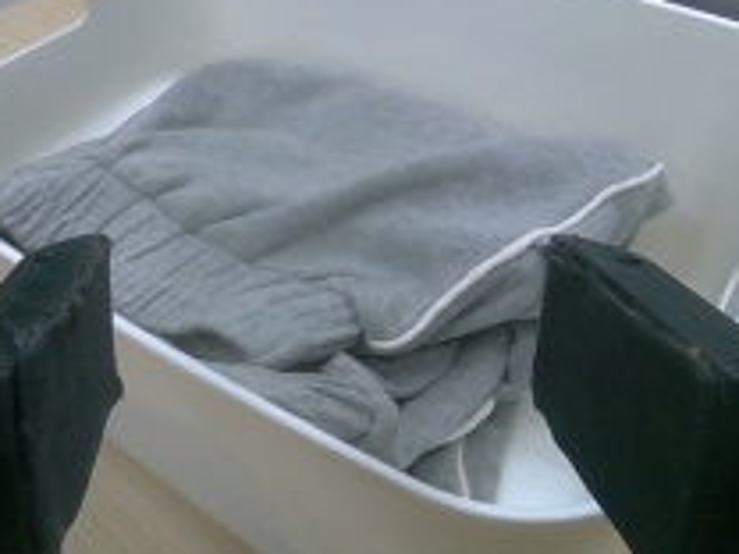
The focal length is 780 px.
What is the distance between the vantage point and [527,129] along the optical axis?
311 millimetres

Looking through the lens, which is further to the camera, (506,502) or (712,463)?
(506,502)

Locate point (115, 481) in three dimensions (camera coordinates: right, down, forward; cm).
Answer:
(-7.7, 6.2, 22.8)

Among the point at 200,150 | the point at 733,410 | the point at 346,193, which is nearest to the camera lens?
the point at 733,410

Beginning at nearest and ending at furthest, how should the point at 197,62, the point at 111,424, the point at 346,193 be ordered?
1. the point at 111,424
2. the point at 346,193
3. the point at 197,62

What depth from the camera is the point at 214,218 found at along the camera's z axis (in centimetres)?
25.6

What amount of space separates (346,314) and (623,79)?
5.50 inches

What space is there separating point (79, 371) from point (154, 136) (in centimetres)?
22.2

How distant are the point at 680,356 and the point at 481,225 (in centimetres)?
16.1

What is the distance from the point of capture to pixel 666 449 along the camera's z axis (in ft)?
0.259

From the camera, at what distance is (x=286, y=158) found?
0.296 meters

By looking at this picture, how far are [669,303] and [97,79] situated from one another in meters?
0.312

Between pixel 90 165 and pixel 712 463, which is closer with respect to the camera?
pixel 712 463

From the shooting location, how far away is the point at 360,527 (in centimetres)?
15.4

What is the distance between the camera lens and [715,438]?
0.074m

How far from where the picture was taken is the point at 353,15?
12.89 inches

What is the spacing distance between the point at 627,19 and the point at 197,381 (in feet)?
0.674

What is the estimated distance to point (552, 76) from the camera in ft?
0.975

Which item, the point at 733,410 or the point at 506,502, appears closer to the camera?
the point at 733,410

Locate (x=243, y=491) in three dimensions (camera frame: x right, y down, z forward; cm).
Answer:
(-3.0, 5.1, 18.3)

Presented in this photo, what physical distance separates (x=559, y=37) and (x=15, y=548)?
10.53 inches

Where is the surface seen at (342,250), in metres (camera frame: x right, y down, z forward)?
(-0.009, -0.009, 0.246)

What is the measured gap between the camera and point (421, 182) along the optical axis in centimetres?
24.9
